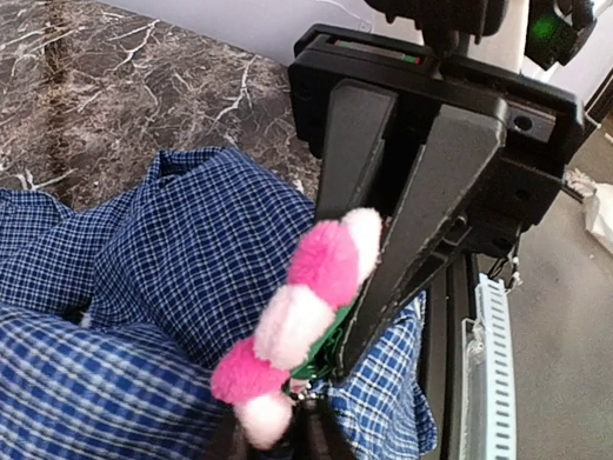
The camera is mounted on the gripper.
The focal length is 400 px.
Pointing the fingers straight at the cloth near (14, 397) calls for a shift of 79 millimeters to the left and 7 millimeters down.
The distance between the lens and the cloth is 99 millimeters.
